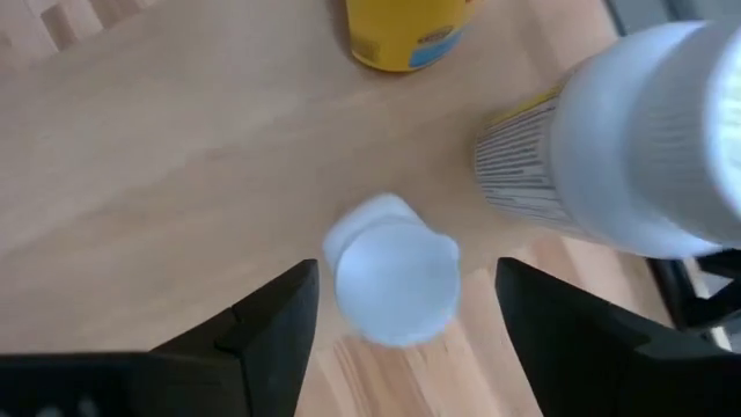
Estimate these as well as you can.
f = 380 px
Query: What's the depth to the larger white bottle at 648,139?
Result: approximately 8.2 cm
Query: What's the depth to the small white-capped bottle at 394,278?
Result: approximately 11.2 cm
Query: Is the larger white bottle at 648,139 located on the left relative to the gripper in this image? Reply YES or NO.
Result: NO
